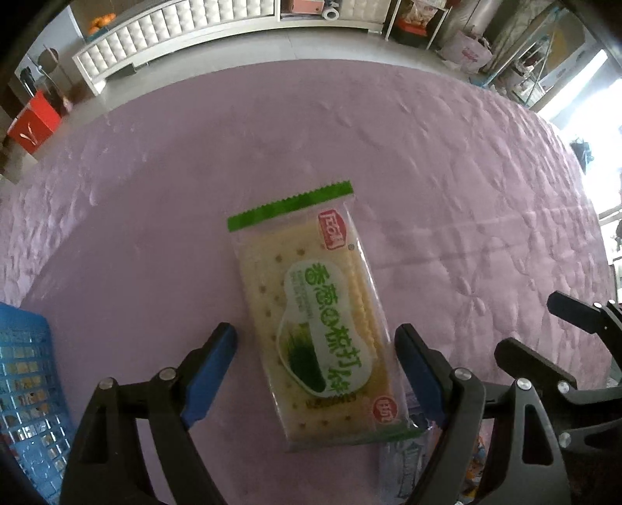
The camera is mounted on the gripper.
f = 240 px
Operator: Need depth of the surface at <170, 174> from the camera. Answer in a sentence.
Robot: From the lens, the surface at <170, 174> is about 123 millimeters away.
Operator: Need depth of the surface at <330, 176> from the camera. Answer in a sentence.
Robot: From the lens, the surface at <330, 176> is about 131 millimeters away.
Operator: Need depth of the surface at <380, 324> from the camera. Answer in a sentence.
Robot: From the lens, the surface at <380, 324> is about 98 millimeters away.
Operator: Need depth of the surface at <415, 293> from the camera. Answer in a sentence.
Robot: From the lens, the surface at <415, 293> is about 120 millimeters away.
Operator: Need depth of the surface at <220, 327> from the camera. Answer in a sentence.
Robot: From the lens, the surface at <220, 327> is about 98 millimeters away.
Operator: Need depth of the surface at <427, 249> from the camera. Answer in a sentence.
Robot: From the lens, the surface at <427, 249> is about 127 millimeters away.
